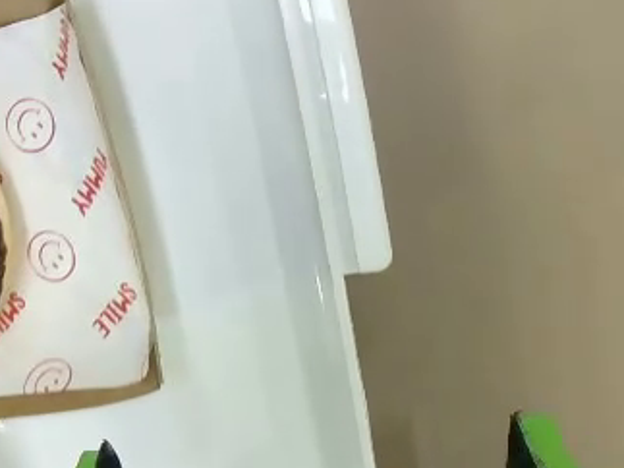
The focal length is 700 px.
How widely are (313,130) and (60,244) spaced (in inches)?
3.69

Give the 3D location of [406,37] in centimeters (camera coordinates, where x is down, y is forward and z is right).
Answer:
(-6.2, 21.4, 3.0)

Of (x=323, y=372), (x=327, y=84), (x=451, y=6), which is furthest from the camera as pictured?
(x=323, y=372)

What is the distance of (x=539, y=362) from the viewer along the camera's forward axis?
0.245 meters

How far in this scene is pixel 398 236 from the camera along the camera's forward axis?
9.12 inches

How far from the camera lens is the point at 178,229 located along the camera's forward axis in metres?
0.222

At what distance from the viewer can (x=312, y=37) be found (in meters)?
0.188

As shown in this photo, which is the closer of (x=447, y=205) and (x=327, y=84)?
(x=327, y=84)

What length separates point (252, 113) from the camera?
0.211 metres

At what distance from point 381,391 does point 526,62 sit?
124 millimetres

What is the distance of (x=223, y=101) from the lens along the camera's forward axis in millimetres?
211

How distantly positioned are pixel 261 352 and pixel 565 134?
4.96 inches

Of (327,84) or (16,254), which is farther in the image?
(16,254)

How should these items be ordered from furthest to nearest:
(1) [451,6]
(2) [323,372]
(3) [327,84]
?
1. (2) [323,372]
2. (1) [451,6]
3. (3) [327,84]

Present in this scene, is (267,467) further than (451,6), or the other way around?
(267,467)

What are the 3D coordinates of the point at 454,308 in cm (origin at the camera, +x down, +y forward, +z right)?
(2.6, 23.9, 5.0)

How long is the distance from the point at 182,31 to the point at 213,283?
81 mm

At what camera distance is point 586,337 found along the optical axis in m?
0.243

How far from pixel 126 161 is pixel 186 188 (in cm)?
2.1

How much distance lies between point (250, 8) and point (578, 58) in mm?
108

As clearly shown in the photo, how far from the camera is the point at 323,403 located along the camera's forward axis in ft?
0.784

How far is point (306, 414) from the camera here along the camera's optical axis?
24.2cm

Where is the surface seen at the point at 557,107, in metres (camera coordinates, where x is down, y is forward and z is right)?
(-0.042, 0.220, 0.081)
